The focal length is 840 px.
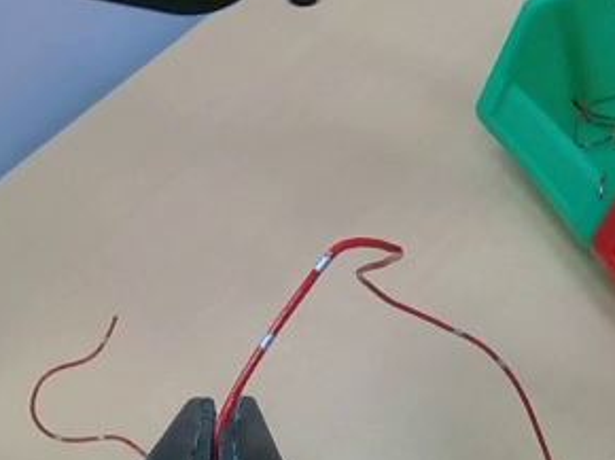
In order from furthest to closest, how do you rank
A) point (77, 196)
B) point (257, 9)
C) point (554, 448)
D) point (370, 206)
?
point (257, 9) → point (77, 196) → point (370, 206) → point (554, 448)

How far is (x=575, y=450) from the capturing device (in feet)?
1.16

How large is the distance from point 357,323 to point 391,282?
0.03 meters

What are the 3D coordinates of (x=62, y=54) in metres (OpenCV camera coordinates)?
(-0.209, -0.149, 0.717)

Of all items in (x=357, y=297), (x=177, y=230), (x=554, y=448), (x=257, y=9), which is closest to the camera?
(x=554, y=448)

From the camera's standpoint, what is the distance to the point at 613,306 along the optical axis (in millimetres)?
393

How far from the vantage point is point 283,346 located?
44.8 cm

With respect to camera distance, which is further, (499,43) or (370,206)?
(499,43)

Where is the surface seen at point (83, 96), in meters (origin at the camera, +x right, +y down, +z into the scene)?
(-0.199, -0.118, 0.744)

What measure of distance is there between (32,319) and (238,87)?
0.23 metres

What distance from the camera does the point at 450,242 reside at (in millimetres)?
455

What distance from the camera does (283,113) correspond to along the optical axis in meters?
0.59

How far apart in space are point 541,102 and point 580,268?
0.323ft

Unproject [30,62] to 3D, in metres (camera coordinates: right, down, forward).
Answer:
(-0.233, -0.140, 0.704)

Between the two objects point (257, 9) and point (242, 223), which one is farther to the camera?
point (257, 9)

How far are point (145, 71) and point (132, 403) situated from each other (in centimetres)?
33.9

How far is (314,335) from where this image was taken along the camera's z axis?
0.45 metres

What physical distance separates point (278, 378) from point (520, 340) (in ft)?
0.40

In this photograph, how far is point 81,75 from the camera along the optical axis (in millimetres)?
734

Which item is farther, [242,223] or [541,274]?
[242,223]

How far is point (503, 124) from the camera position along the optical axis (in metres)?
0.45

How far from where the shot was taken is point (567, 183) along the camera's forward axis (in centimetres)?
39.8

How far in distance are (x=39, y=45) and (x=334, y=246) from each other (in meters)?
0.36
